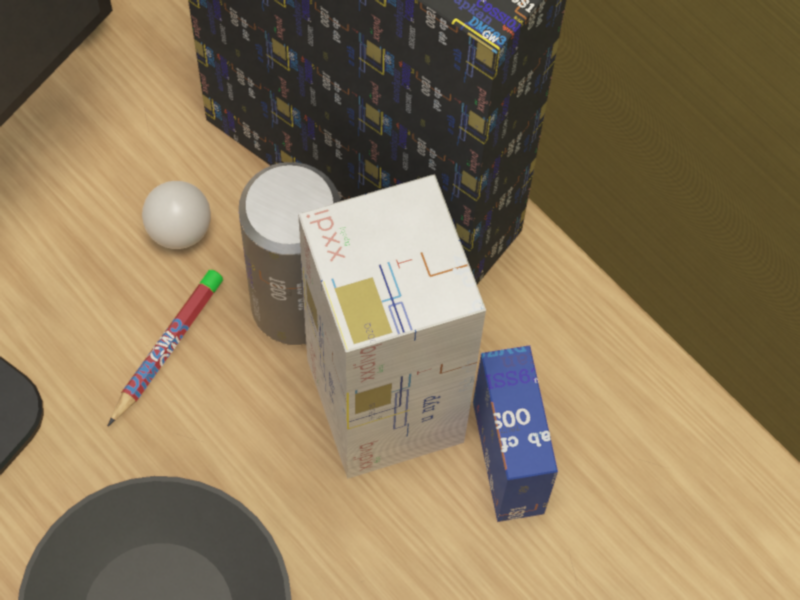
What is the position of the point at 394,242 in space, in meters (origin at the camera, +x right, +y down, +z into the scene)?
(-0.003, -0.027, 0.890)

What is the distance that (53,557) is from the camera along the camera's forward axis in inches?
39.54

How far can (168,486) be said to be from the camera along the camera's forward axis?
3.338 feet

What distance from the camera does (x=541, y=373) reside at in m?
1.07

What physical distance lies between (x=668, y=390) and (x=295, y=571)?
23.7cm

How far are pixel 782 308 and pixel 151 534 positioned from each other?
2.728 ft

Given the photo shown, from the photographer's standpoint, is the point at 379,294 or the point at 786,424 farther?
the point at 786,424

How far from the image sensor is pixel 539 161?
190.7 centimetres

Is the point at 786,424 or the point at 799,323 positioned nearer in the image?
the point at 799,323

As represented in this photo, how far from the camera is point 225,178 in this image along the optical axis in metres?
1.12

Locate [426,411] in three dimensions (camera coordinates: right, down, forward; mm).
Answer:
(14, 59, 984)

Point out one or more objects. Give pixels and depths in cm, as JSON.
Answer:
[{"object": "ball", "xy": [176, 214], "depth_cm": 106.6}]

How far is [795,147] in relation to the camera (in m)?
1.49

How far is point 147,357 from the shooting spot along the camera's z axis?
3.487 ft

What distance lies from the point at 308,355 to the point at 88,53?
0.815ft

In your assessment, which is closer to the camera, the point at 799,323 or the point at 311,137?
the point at 311,137

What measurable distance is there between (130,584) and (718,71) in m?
0.72

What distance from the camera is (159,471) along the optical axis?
1.04m
